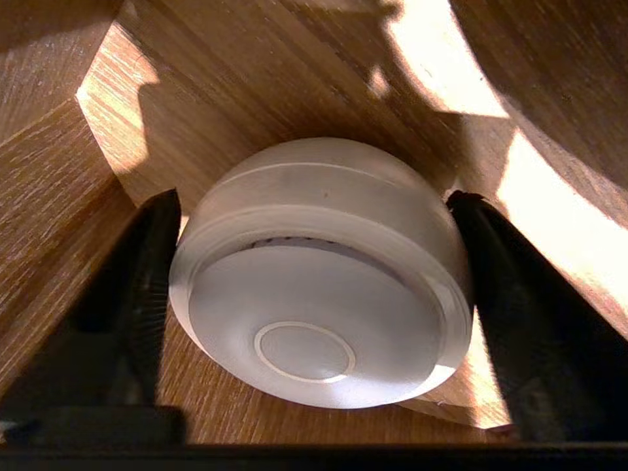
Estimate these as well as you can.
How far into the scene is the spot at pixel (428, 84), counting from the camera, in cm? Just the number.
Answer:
10.9
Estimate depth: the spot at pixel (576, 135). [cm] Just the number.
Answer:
10.8
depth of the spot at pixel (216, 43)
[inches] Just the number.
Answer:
4.4
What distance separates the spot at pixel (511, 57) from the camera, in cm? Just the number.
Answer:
10.1
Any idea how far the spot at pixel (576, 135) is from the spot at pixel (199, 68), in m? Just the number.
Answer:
0.101
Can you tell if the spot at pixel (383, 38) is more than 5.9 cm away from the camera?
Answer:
Yes.
